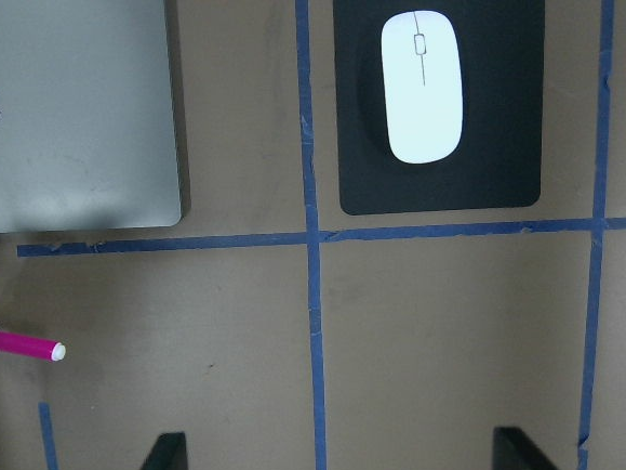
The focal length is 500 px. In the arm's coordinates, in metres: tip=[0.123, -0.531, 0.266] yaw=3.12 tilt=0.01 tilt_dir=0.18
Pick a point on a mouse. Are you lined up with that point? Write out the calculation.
Mouse: pixel (422, 88)
Going straight down, the gripper lands at: (317, 291)
Gap right in the picture ≈ 0.081 m
Gap up in the picture ≈ 0.159 m
Picture right, in the arm's axes = (cos(yaw), sin(yaw)) = (cos(3.12), sin(3.12)) = (-1.000, 0.022)
Picture up, in the arm's axes = (-sin(yaw), cos(yaw)) = (-0.022, -1.000)
Move = gap right * picture right + gap up * picture up = 0.081 * (-1.000, 0.022) + 0.159 * (-0.022, -1.000) = (-0.084, -0.157) m
Target = tip + move = (0.123, -0.531) + (-0.084, -0.157) = (0.039, -0.688) m
Distance to move = sqrt((-0.084)^2 + (-0.157)^2) = 0.178 m
Lined up (within 0.02 m)? 0.178 >= 0.02, so no
